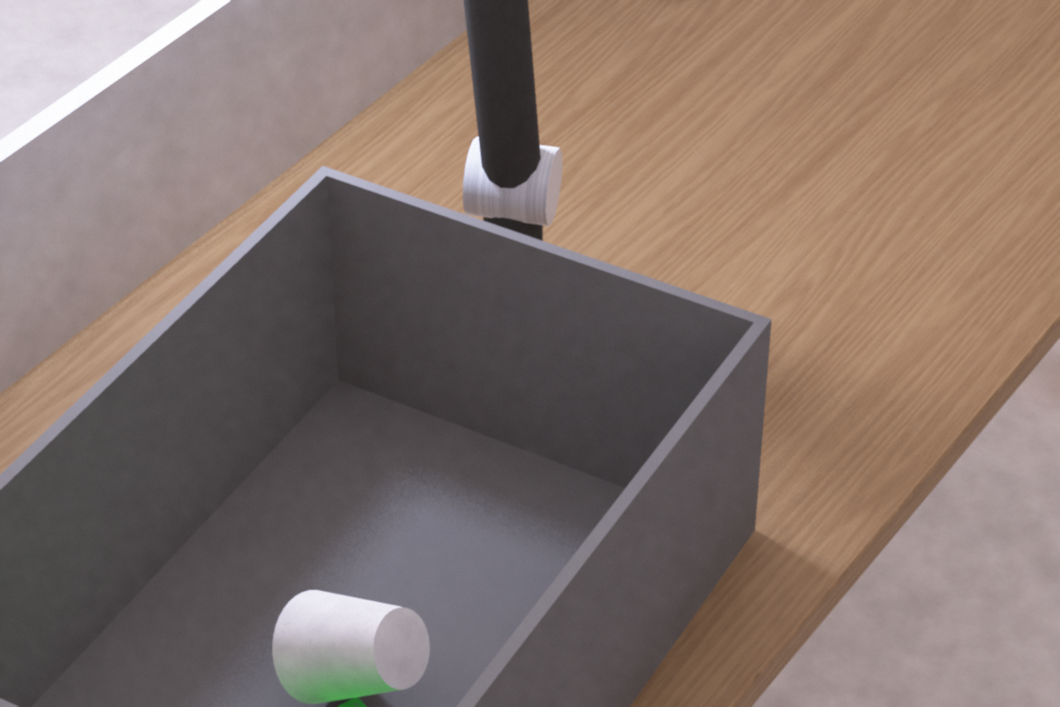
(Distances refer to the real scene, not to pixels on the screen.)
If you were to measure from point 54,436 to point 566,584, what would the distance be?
1.288 feet

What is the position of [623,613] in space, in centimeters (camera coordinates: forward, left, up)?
(191.2, -6.7, -18.7)

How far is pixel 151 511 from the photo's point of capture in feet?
6.76

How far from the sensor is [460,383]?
220.4 centimetres

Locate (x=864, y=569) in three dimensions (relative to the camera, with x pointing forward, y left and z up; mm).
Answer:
(2144, -269, -174)

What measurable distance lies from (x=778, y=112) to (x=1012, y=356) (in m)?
0.41

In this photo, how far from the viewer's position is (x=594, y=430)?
215.6 centimetres

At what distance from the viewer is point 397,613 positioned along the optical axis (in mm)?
1928

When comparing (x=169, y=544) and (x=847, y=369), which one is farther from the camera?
(x=847, y=369)

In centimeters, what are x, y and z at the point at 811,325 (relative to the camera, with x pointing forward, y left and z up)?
(234.2, -24.8, 2.4)

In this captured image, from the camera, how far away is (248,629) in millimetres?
2054

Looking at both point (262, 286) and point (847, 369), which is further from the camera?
point (847, 369)

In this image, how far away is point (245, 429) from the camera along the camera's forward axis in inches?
84.88

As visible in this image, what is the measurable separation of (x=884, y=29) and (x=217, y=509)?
941 millimetres

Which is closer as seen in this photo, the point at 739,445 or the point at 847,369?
the point at 739,445

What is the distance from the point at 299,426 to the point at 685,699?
1.429 feet

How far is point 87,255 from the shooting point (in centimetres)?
230.1

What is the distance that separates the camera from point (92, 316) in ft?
7.68

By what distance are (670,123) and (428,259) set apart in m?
0.51

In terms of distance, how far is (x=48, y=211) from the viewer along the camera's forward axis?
2231 mm

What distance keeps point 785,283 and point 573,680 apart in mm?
634
